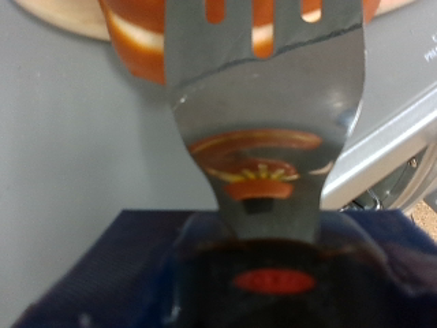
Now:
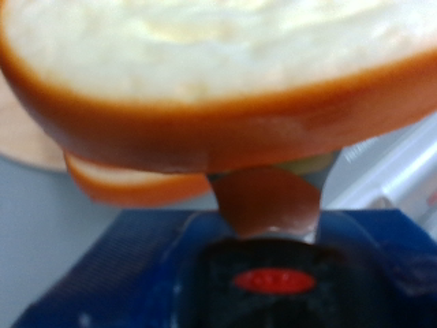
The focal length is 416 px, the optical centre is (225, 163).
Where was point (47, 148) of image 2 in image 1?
[85, 10]
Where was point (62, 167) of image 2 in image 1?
[103, 33]
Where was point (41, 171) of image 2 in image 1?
[77, 40]
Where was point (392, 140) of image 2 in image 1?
out of view
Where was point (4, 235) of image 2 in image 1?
[36, 107]
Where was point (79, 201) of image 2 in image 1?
[118, 78]
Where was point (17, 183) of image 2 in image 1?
[49, 51]
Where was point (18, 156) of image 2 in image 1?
[52, 17]
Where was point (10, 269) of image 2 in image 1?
[41, 143]
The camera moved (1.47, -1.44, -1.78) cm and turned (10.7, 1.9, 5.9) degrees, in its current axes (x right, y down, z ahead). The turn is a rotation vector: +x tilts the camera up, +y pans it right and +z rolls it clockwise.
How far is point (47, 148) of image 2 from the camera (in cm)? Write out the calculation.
Match in image 1: (85, 10)
Lens distortion: small
With the camera's turn undone = (85, 10) rotated by (-10.7, -1.9, -5.9) degrees = (66, 107)
Parallax in y = 107 - 148 = -41 px
Pixels from centre = 107 - 163 = -56 px
Depth = (focal length · move down - pixels from centre · move ahead) / parallax = (416 · (-1.44) - (-56) · (-1.78)) / (-41) = (-599.04 - 99.68) / (-41) = -698.72 / (-41) = 17.0 cm
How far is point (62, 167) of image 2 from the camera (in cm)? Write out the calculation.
Match in image 1: (103, 33)
Lens distortion: small
With the camera's turn undone = (103, 33) rotated by (-10.7, -1.9, -5.9) degrees = (84, 127)
Parallax in y = 127 - 167 = -40 px
Pixels from centre = 127 - 163 = -36 px
Depth = (focal length · move down - pixels from centre · move ahead) / parallax = (416 · (-1.44) - (-36) · (-1.78)) / (-40) = (-599.04 - 64.08) / (-40) = -663.12 / (-40) = 16.6 cm
